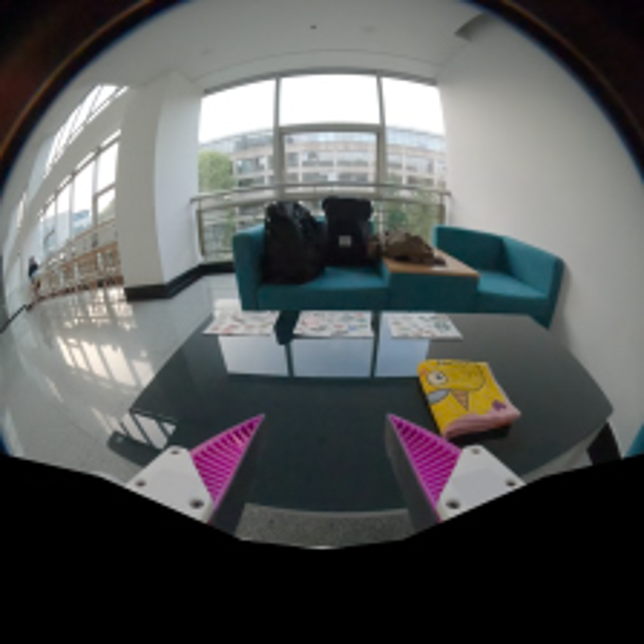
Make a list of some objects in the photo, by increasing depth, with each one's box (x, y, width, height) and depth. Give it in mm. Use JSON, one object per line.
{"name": "yellow picture book", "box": [417, 359, 103, 81], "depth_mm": 387}
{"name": "white printed paper sheet", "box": [388, 313, 75, 26], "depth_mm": 697}
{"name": "white printed paper sheet", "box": [293, 310, 81, 26], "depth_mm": 720}
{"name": "white printed paper sheet", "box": [204, 310, 75, 26], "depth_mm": 751}
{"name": "wooden side table", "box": [382, 250, 98, 63], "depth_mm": 1048}
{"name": "black backpack", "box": [264, 201, 61, 84], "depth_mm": 1056}
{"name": "teal sofa", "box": [233, 224, 155, 86], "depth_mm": 1099}
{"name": "brown bag", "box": [368, 230, 75, 34], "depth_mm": 1121}
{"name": "teal sofa", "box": [434, 224, 130, 104], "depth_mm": 1365}
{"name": "black backpack", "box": [322, 196, 52, 68], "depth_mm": 1420}

